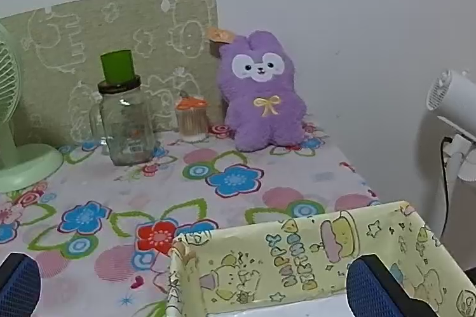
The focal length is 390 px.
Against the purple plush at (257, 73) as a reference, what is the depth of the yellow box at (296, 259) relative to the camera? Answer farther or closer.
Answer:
closer
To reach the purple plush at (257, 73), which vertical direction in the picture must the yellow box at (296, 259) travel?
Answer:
up
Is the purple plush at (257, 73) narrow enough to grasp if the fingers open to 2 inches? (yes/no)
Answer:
no
